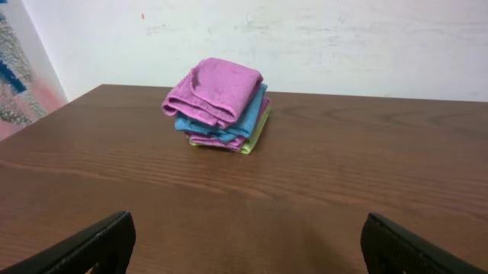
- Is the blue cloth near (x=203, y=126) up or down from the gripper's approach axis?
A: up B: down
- B
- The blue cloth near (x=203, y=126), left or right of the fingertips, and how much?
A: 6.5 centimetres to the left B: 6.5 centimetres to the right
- A
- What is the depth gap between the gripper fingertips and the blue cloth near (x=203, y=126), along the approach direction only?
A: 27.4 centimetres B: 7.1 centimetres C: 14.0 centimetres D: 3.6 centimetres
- A
